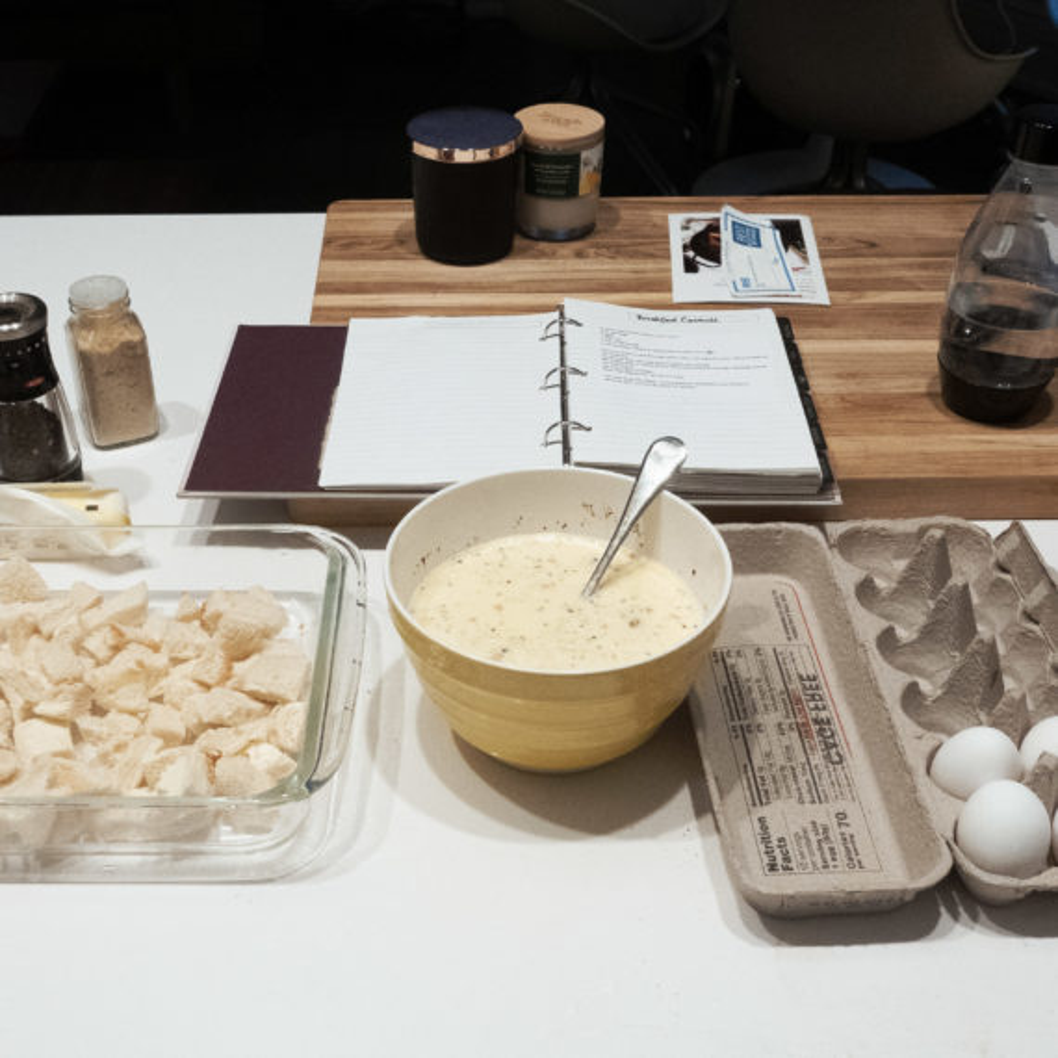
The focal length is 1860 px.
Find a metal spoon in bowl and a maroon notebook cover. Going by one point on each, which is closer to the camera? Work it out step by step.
Metal spoon in bowl: at (641, 498), depth ≈ 119.6 cm
Maroon notebook cover: at (270, 412), depth ≈ 141.6 cm
Comparison: 119.6 < 141.6
Answer: metal spoon in bowl
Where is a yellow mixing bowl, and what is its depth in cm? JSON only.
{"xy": [539, 695], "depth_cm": 107.9}
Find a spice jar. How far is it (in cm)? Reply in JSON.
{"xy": [112, 362], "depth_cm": 138.6}
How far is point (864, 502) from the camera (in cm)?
137.9
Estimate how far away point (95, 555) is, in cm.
127.8
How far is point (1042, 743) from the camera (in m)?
1.141
